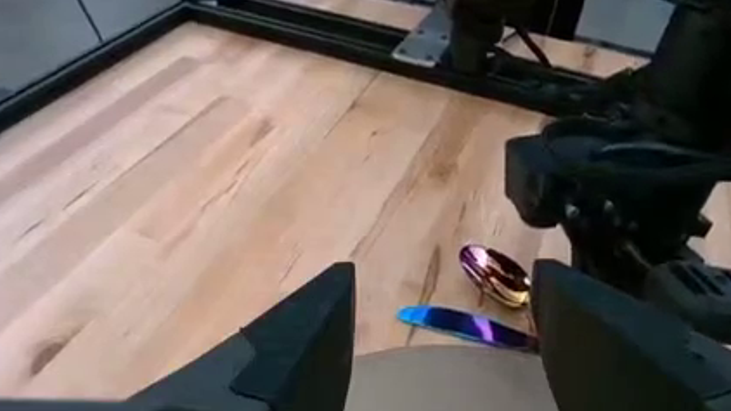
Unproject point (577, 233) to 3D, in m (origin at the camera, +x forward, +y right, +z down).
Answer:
(0.308, 0.119, 0.015)

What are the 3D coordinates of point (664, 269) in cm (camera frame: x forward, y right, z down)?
(25.6, 14.1, 3.0)

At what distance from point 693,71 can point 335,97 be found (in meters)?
0.40

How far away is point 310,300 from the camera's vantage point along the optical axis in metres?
0.09

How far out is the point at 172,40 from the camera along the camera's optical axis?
68.5 cm

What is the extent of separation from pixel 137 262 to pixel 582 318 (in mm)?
400

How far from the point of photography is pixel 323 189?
0.49 m

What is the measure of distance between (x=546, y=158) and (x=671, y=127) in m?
0.06

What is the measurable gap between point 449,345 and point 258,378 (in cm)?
33.4

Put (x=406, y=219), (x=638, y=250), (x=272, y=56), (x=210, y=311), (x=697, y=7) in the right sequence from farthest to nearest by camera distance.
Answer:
(x=272, y=56) > (x=406, y=219) > (x=210, y=311) > (x=638, y=250) > (x=697, y=7)

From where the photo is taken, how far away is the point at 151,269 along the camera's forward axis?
42.3 centimetres

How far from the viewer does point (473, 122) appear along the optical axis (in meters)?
0.58

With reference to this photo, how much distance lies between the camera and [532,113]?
59.1cm

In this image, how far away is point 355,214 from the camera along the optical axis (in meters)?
0.47

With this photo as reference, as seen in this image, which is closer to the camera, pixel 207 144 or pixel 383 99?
pixel 207 144

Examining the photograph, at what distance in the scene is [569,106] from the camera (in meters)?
0.58

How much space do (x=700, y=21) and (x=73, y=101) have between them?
564 millimetres

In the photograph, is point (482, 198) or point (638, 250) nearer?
point (638, 250)

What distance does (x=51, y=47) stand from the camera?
226.4 cm

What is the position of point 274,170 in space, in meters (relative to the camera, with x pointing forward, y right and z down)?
(0.509, -0.081, -0.031)

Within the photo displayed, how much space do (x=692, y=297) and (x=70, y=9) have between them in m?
2.86

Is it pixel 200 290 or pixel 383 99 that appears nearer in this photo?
pixel 200 290

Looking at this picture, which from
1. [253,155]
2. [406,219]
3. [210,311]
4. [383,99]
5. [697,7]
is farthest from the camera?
[383,99]
